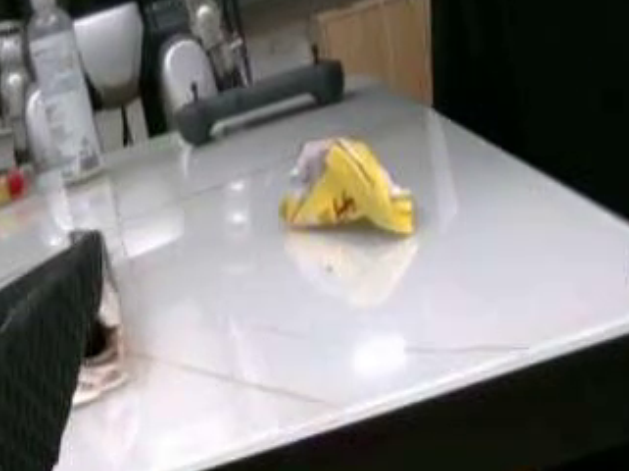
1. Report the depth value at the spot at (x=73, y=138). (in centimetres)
About 73.2 cm.
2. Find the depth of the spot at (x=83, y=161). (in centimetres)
Somewhere near 74.1 cm.
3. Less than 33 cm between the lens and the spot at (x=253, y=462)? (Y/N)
Y
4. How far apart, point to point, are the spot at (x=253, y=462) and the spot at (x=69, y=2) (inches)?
About 37.5 in, straight-line.
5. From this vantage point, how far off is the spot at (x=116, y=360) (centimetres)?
Roughly 28.9 cm.
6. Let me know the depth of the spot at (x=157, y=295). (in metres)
It's roughly 0.355 m from the lens.
